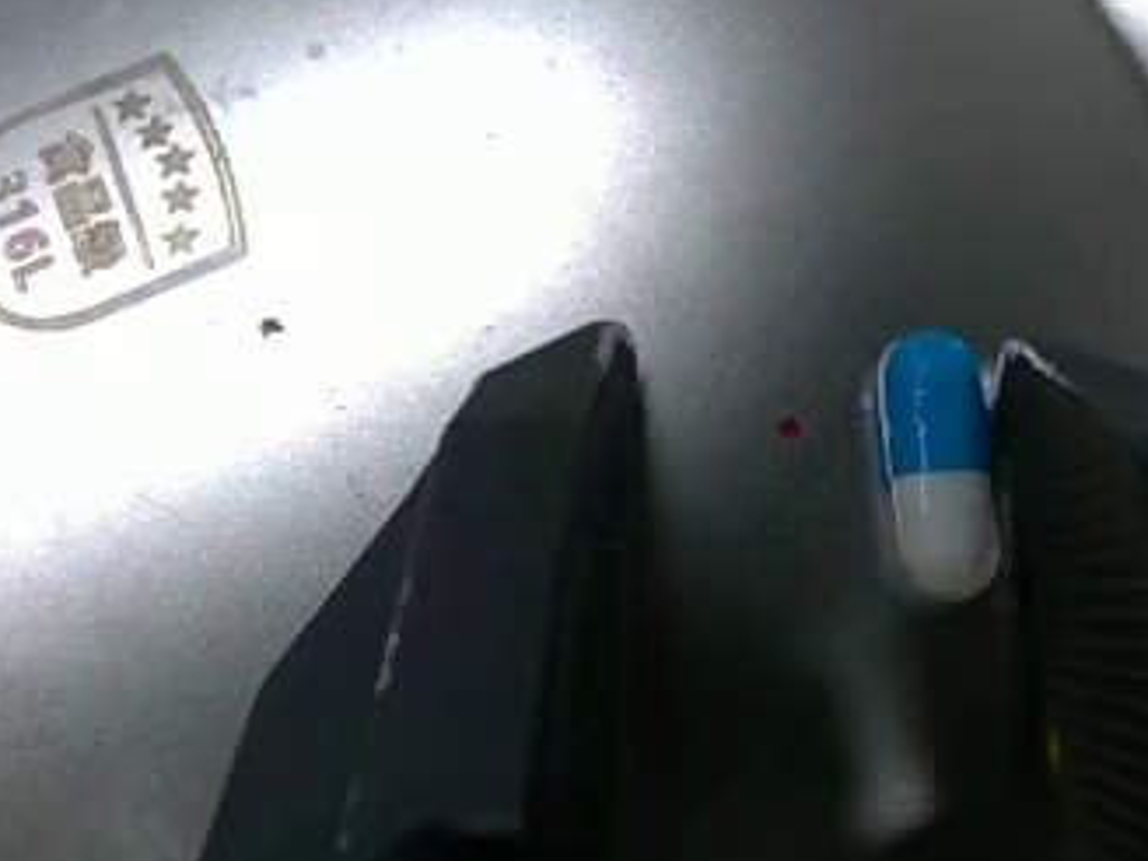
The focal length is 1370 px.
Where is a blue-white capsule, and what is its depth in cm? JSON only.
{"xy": [932, 411], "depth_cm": 10.0}
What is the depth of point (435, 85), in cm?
11.5
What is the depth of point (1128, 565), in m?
0.074
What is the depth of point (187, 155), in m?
0.113
